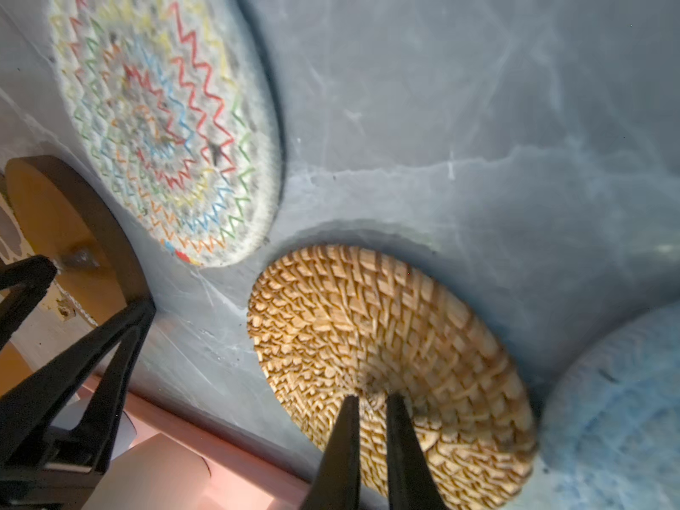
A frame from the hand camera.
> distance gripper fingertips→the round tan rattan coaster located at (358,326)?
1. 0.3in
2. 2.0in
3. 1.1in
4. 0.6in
3
